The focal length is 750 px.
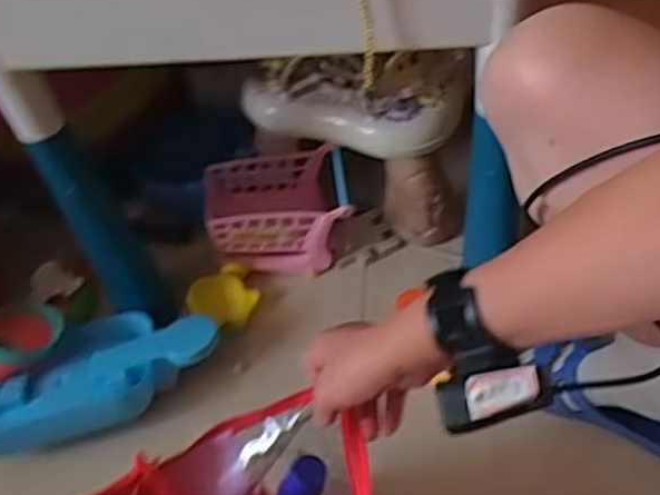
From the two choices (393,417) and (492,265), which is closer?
(492,265)

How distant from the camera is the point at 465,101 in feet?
3.031

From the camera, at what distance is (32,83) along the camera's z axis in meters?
0.692

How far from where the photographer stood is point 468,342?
45.8 cm

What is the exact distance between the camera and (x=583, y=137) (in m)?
0.434

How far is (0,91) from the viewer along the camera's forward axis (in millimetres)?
699

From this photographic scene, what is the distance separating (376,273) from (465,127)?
228mm

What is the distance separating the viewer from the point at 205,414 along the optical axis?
890mm

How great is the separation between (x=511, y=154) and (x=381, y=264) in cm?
51.0

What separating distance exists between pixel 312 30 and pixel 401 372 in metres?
0.293

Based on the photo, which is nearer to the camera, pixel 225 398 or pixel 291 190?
pixel 225 398

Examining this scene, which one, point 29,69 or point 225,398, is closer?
point 29,69

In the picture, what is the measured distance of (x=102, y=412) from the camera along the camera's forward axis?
0.860 metres

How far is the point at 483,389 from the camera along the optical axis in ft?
1.485

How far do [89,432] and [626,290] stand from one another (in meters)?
0.657

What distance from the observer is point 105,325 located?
947mm

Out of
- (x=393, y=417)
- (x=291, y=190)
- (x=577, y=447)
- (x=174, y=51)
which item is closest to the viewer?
(x=393, y=417)

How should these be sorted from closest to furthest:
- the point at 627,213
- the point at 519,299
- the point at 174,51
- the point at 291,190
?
1. the point at 627,213
2. the point at 519,299
3. the point at 174,51
4. the point at 291,190

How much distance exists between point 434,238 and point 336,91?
23.1 cm

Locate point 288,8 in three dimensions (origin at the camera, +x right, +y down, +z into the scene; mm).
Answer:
(-32, -191, 596)

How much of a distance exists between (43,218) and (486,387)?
0.881m

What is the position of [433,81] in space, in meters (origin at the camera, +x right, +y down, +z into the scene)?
(0.130, -0.206, 0.912)

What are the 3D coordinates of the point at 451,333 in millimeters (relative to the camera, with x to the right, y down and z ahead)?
(76, 53, 456)
